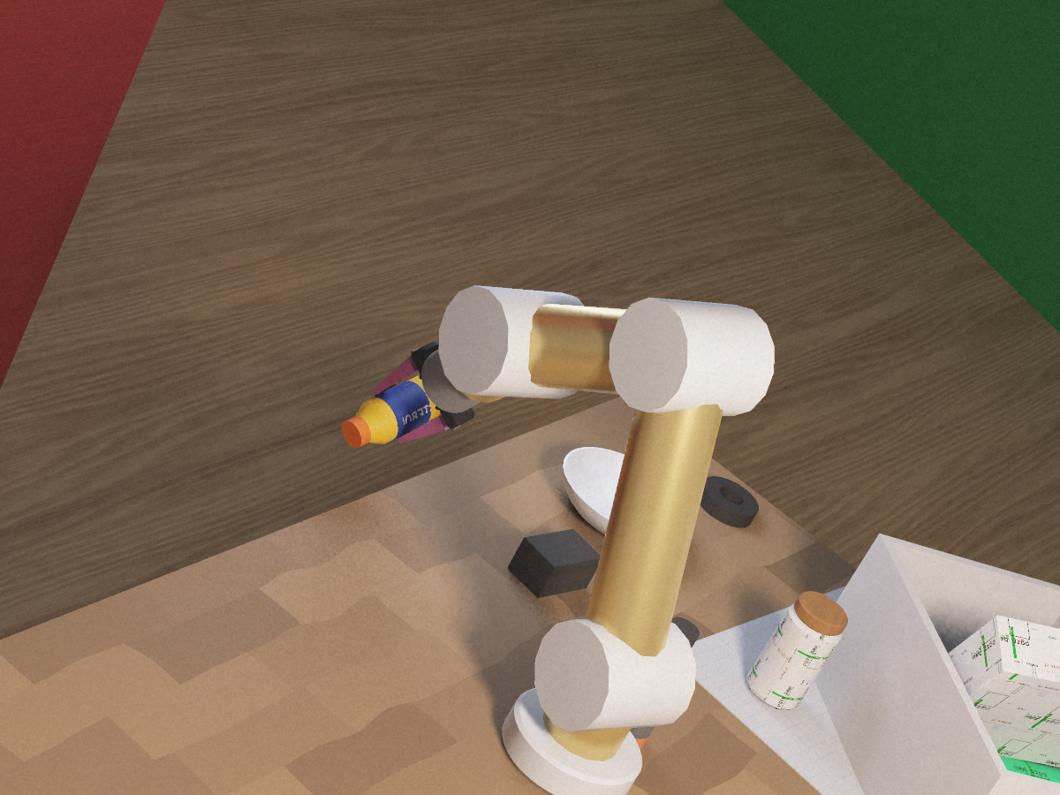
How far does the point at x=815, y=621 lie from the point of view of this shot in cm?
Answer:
Around 266 cm.
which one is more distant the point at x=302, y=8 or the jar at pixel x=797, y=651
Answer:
The point at x=302, y=8, by depth.
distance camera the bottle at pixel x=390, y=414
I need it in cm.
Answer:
About 266 cm from the camera.
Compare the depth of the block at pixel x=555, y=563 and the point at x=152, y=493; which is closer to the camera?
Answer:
The block at pixel x=555, y=563 is the nearer one.
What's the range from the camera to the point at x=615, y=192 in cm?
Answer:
That's 580 cm.
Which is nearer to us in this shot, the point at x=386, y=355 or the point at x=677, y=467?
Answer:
The point at x=677, y=467 is the nearer one.
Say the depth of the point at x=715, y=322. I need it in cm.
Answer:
It's roughly 232 cm from the lens.
